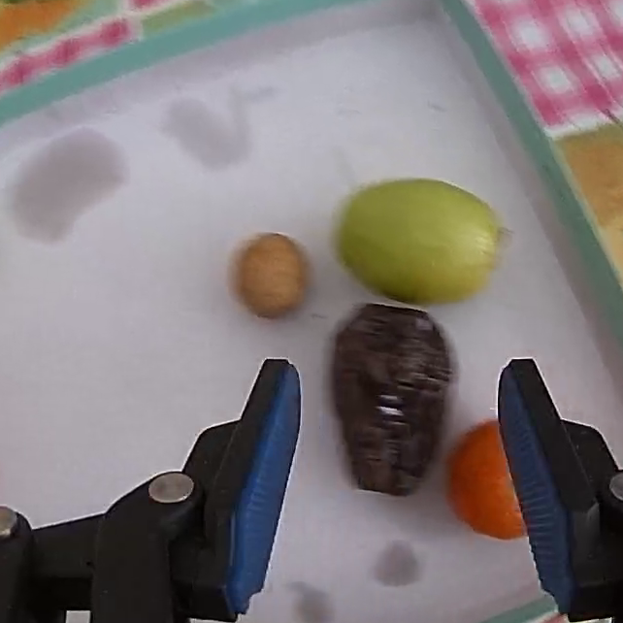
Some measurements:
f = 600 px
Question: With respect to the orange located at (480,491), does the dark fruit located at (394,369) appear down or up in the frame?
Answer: up

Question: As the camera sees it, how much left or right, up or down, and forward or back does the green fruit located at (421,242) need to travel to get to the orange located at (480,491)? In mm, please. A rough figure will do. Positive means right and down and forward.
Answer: (16, 67, -20)

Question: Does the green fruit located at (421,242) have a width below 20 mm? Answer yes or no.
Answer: no

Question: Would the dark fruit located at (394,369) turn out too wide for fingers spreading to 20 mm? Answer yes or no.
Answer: yes

